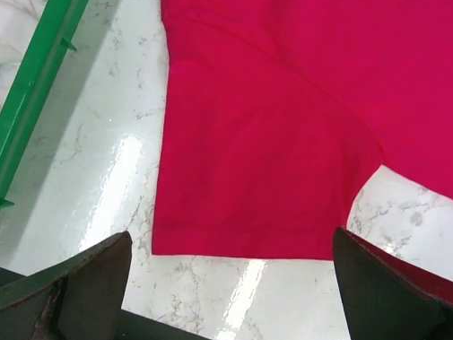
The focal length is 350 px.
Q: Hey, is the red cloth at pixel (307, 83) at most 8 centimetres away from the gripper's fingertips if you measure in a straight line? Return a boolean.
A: False
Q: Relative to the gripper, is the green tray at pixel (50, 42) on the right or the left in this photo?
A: Left
